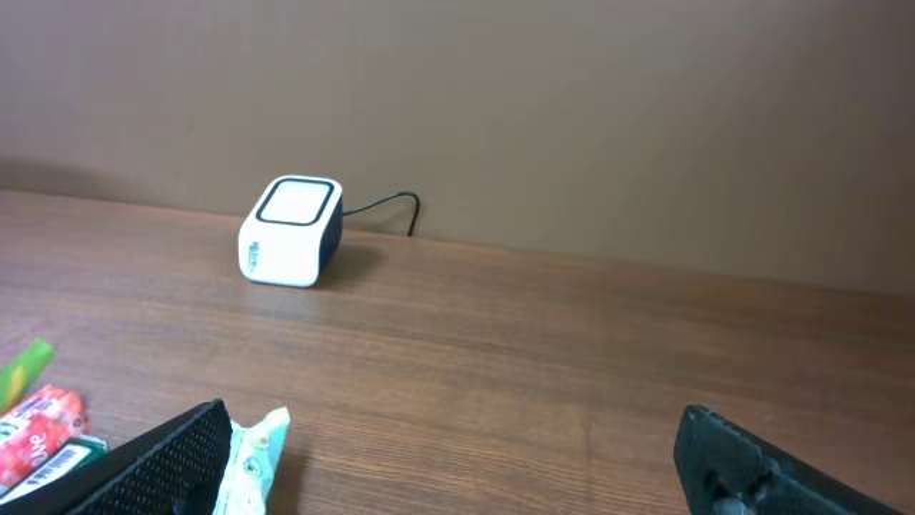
<question>Is the pixel column number of the green snack bag at [20, 372] lower than that of the image's centre column?</question>
<answer>yes</answer>
<question>Would you be wrong to say the red packet at [46, 419] is in neither the centre nor the right of the picture?</question>
<answer>no</answer>
<question>If the gripper pushed the red packet at [46, 419] sideways away from itself, which way would the red packet at [46, 419] slide, right or left, from the camera's view?</question>
<answer>left</answer>
